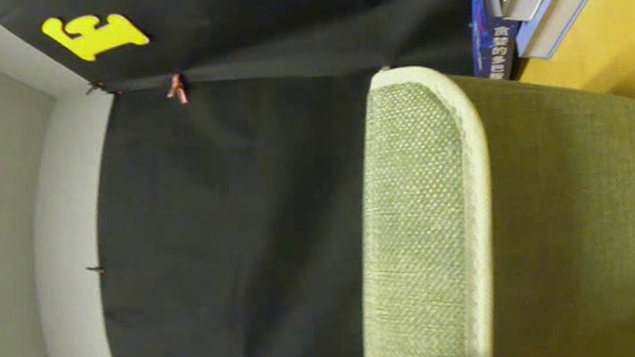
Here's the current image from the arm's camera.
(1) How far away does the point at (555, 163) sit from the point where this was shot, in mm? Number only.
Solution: 133
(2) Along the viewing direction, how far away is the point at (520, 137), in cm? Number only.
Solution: 13.5
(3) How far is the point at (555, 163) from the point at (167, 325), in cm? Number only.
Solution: 131.7
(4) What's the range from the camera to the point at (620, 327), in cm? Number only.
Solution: 11.5
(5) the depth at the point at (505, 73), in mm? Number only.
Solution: 427
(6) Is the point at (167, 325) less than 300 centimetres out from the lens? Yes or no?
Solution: yes
